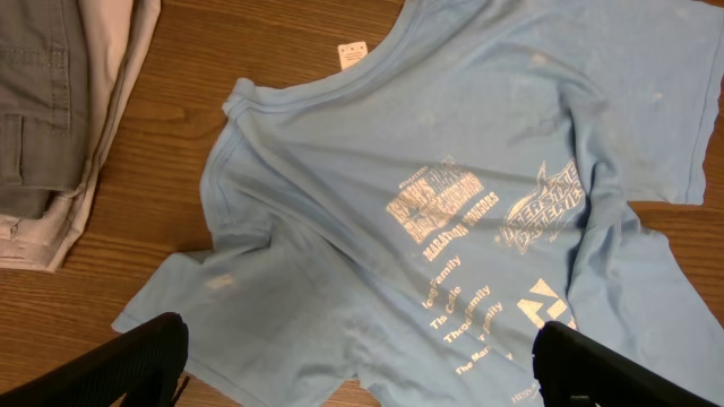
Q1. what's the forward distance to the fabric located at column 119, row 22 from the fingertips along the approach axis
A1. 24.2 cm

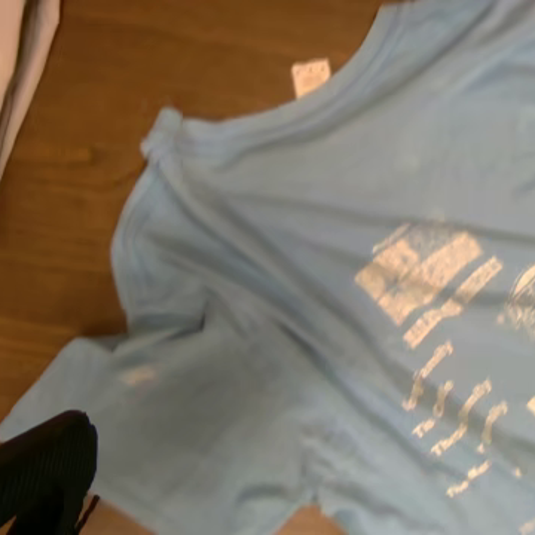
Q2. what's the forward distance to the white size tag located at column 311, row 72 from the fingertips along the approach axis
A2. 29.2 cm

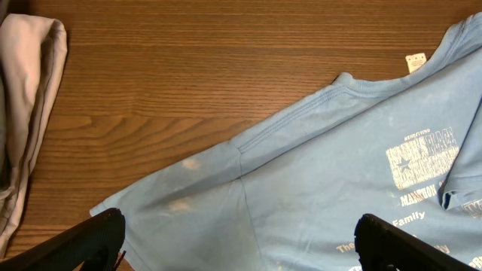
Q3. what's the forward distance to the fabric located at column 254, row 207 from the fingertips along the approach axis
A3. 14.6 cm

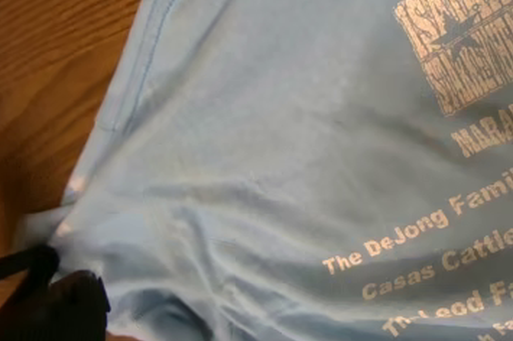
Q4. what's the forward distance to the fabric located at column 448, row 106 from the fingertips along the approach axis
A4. 10.6 cm

